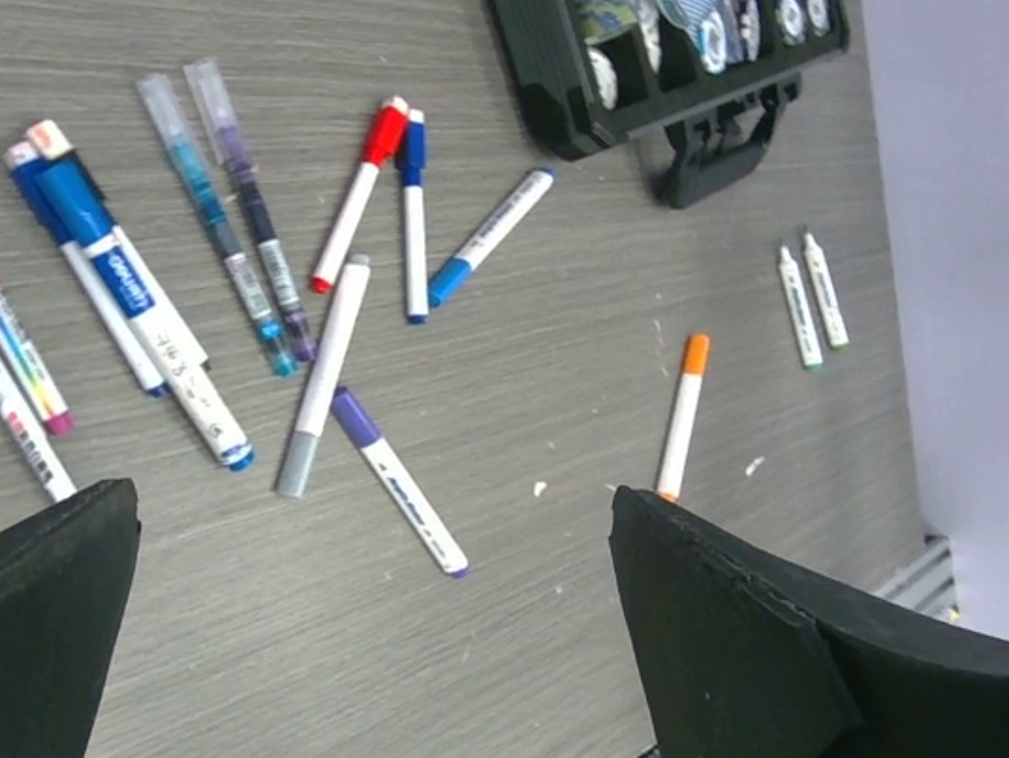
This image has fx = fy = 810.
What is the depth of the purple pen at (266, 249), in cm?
35.7
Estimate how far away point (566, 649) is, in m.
0.487
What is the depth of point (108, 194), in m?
0.336
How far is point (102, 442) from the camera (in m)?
0.331
